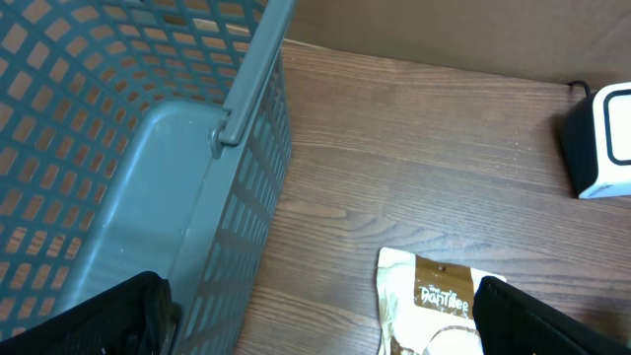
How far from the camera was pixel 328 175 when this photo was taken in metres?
0.452

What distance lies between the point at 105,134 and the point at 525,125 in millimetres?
561

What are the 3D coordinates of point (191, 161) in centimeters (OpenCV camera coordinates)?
(-17.8, -2.4, 45.3)

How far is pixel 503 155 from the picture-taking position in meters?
0.439

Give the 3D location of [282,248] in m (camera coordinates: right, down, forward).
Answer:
(-0.046, 0.094, 0.425)

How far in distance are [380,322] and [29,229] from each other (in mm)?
390

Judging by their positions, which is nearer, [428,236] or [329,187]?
[428,236]

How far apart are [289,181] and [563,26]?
15.49 inches

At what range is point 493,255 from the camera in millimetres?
400

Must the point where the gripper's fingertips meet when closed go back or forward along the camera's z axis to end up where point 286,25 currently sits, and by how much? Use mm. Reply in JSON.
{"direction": "forward", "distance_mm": 111}

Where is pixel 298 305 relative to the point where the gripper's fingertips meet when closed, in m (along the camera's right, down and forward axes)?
(-0.023, 0.126, 0.307)

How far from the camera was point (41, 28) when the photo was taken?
11.42 inches

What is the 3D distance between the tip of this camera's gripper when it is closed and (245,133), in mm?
109

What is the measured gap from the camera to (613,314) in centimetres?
36.8

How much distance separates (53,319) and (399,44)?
50.4 centimetres

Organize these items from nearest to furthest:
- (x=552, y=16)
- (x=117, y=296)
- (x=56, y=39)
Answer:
(x=117, y=296) < (x=56, y=39) < (x=552, y=16)

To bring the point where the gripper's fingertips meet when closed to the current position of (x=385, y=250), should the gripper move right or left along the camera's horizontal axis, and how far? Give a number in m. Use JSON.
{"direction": "right", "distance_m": 0.088}

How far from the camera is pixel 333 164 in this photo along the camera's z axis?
456 millimetres

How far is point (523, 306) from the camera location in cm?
7.5

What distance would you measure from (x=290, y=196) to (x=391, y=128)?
177mm

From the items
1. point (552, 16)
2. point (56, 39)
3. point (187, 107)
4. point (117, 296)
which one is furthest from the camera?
point (187, 107)

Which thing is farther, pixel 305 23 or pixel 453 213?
pixel 305 23

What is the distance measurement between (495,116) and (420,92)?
11.1 centimetres

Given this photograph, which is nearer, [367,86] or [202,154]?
[202,154]

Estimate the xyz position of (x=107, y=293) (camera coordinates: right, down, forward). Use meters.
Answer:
(-0.050, 0.028, 0.076)

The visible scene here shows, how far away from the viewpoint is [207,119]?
1.543 ft

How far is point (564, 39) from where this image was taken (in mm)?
400
